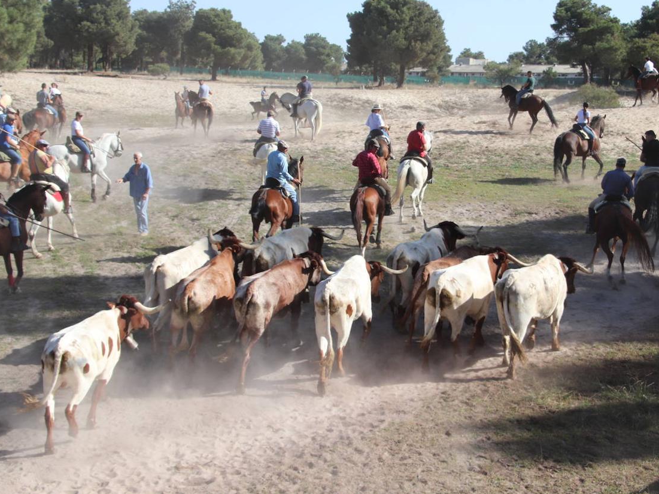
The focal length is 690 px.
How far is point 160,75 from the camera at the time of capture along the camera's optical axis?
62.2 meters

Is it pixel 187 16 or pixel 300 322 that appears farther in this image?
pixel 187 16

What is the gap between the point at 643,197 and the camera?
1406 cm

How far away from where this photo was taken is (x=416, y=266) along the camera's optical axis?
1040 cm

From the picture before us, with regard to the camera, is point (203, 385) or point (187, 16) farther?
point (187, 16)

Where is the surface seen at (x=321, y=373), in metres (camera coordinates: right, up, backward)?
(-0.09, -1.53, -8.32)

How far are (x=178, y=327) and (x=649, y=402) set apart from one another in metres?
5.71

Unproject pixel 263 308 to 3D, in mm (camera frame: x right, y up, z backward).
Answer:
(-825, -761, -8529)

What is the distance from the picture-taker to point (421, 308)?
10.1 metres

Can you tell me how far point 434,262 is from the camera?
31.7ft

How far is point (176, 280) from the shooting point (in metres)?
9.60

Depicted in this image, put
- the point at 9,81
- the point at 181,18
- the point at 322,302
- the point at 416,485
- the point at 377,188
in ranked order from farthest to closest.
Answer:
the point at 181,18 → the point at 9,81 → the point at 377,188 → the point at 322,302 → the point at 416,485

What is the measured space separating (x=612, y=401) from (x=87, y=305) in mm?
7882

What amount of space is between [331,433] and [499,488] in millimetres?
1861

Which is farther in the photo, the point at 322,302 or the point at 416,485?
the point at 322,302

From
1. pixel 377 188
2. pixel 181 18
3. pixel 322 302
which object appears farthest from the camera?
pixel 181 18

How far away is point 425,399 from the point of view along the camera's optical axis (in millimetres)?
8212

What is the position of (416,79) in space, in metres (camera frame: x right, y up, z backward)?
(7.69, 14.78, -60.69)

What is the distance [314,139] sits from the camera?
2614cm

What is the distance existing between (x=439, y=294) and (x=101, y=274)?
680 cm

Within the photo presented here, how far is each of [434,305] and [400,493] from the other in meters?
2.93

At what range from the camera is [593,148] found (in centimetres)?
2135

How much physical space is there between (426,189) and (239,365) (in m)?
11.6
